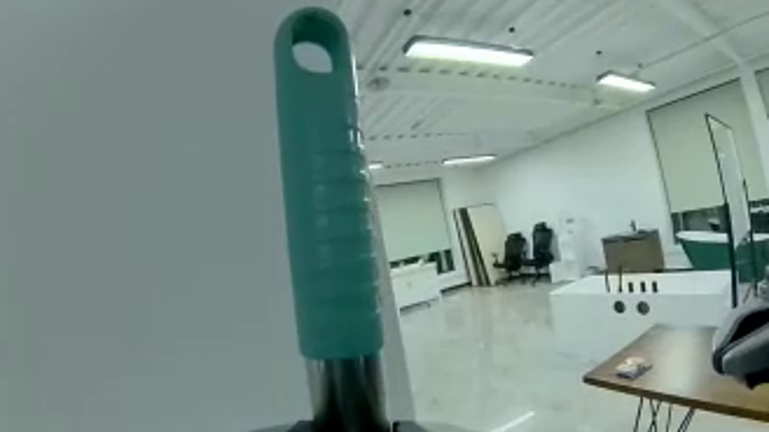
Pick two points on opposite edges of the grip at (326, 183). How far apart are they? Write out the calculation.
Actual size ≈ 2.2 cm
Edge pixels: (284, 187), (368, 180)
Size in the image = √((368 - 284)² + (187 - 180)²) = 84 px
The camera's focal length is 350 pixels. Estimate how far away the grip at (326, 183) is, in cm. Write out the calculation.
Depth = focal length · actual size / size in the image = 350 · 2.2 / 84 = 9.2 cm
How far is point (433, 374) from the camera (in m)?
3.20
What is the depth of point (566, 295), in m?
2.90
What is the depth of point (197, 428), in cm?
17.2
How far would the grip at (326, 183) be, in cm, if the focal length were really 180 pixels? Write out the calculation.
Depth = focal length · actual size / size in the image = 180 · 2.2 / 84 = 4.7 cm
